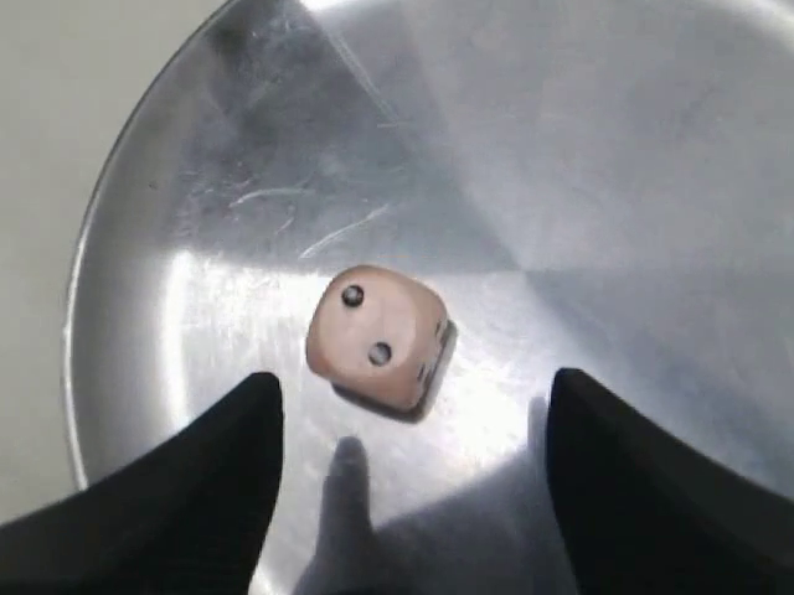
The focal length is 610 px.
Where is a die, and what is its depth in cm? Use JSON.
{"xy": [379, 327], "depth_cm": 14.6}
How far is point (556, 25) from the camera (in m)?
0.199
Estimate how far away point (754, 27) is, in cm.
18.7
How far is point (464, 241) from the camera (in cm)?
17.9
